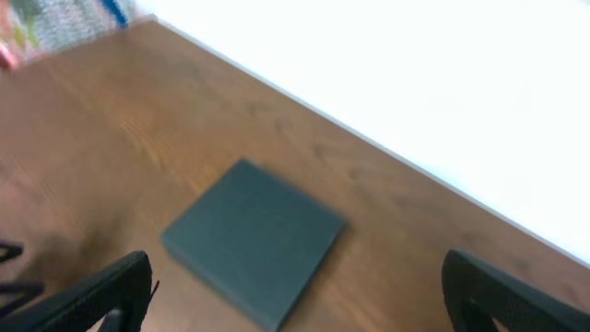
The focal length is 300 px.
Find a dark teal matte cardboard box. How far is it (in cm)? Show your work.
Position in the image: (251, 239)
Endpoints: (203, 195), (309, 279)
Size in pixels = sqrt((309 - 203)^2 + (279 - 195)^2) = 135 px
Real size: about 20.0 cm
Depth = focal length * real size / size in pixels = 300 * 20.0 / 135 = 44.4 cm
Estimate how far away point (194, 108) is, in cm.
70.4
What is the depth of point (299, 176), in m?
0.604
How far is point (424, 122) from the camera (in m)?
0.603
